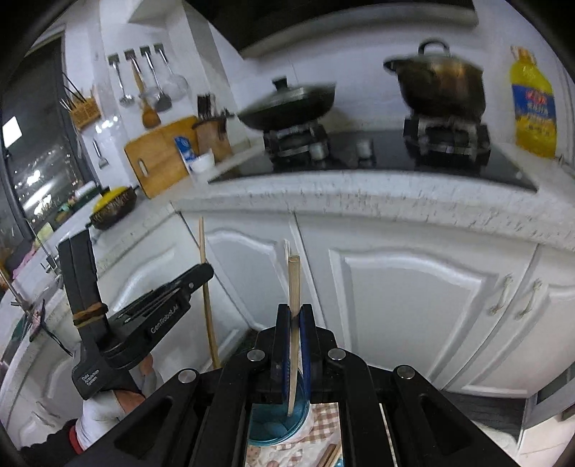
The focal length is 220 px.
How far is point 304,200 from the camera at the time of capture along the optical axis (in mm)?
344

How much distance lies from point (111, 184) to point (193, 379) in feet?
3.963

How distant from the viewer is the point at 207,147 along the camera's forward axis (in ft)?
2.744

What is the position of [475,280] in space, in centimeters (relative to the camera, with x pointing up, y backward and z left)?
(-4.3, -27.4, -31.3)

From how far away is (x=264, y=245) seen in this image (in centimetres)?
52.3

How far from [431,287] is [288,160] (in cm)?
41.6

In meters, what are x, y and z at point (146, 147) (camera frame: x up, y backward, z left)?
(0.453, -0.711, 0.604)

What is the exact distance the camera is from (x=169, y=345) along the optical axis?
67.5cm

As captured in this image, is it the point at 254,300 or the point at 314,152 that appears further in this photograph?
the point at 254,300

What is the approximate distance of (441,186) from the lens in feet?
0.779

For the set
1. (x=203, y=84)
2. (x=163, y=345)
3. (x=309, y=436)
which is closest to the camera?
(x=309, y=436)

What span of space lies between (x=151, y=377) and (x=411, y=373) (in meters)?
0.197

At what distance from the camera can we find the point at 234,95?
33.78 inches

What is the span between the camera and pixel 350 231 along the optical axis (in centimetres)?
36.4

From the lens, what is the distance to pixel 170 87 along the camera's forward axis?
2.258ft

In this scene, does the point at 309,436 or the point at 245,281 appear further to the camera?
the point at 245,281

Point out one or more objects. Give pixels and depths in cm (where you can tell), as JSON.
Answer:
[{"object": "paler chopstick", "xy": [294, 283]}, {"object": "patterned cloth", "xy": [325, 420], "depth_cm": 27.6}, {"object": "speckled counter", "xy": [359, 201], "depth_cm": 29.3}, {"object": "holder", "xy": [267, 425], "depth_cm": 21.6}]

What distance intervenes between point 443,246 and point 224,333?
891mm
